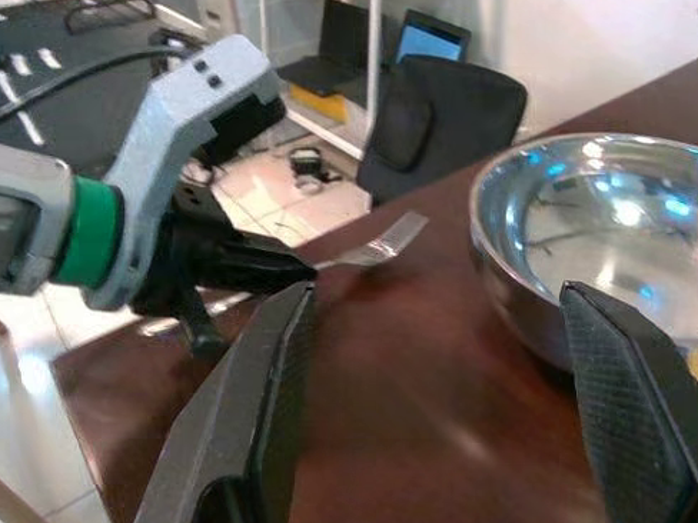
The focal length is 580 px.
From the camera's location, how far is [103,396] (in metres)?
0.278

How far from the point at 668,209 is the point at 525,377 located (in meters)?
0.117

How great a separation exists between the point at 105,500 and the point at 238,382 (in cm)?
19.8

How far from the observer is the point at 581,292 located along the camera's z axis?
0.331 ft

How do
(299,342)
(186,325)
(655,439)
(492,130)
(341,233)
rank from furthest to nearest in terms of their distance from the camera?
(492,130), (341,233), (186,325), (299,342), (655,439)

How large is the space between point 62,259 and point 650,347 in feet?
0.728

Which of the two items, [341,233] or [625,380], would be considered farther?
[341,233]

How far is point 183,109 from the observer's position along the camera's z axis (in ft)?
0.695

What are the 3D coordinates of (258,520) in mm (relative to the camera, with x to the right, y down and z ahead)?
(-10, 30, 69)

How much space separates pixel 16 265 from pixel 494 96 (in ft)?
2.648

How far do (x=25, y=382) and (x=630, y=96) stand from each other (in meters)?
1.258

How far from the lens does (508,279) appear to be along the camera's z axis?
0.236 m

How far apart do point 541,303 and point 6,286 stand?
0.212 meters

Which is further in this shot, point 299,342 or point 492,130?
point 492,130

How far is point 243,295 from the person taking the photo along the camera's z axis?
0.318 meters

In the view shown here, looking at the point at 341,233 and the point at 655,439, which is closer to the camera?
the point at 655,439

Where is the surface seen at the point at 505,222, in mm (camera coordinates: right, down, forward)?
(77, -20, 282)

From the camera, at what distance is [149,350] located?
0.299 meters

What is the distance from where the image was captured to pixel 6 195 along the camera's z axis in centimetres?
21.9

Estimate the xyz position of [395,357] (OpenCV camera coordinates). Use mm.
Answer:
(23, 47, 286)

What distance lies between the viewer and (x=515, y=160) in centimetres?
29.2

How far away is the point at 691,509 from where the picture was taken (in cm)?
6.5

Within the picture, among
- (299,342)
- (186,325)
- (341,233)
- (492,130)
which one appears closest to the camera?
(299,342)
